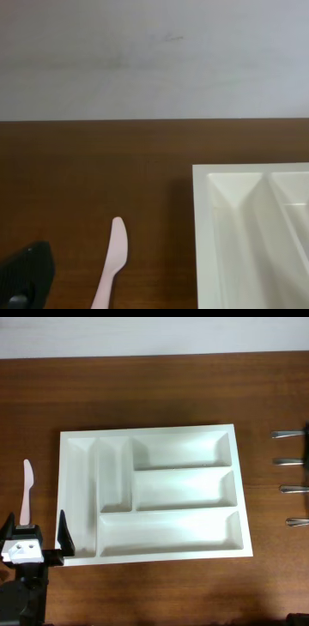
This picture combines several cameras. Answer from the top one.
Input: Is the white plastic knife @ 111,270 on the gripper's right or left side?
Output: To bring the tool in line with the white plastic knife @ 111,270, nudge it left.
Input: Forward distance along the gripper's pointing direction, fingertips to the white plastic knife @ 111,270?
Output: The forward distance from the fingertips along the gripper's pointing direction to the white plastic knife @ 111,270 is 12.9 centimetres.
Input: In the camera on the hand, the white plastic knife @ 111,270 is how much up or down from the gripper center line?
Output: Aligning the fingers with the white plastic knife @ 111,270, as seen in the wrist camera, takes a vertical move of 15.6 centimetres down.
